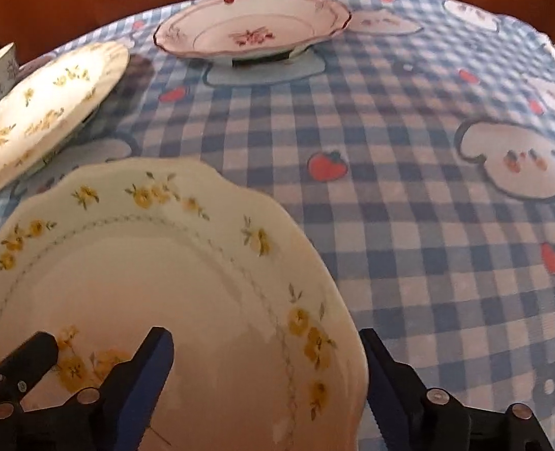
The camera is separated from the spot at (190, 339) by 0.12 m.
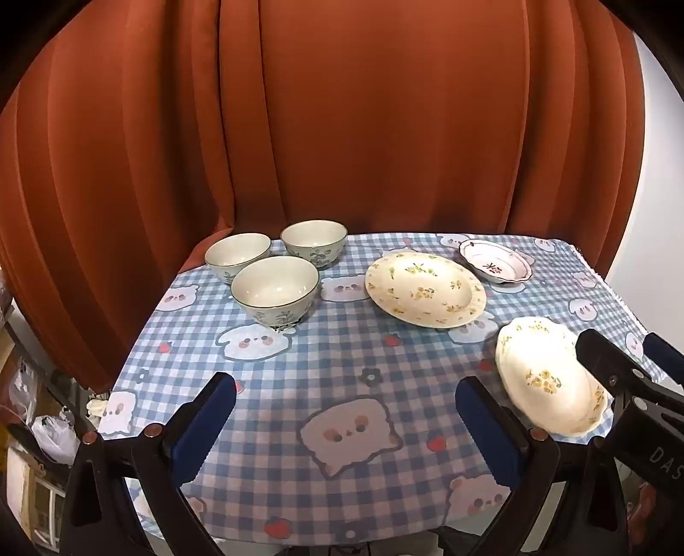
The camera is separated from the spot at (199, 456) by 0.06 m.
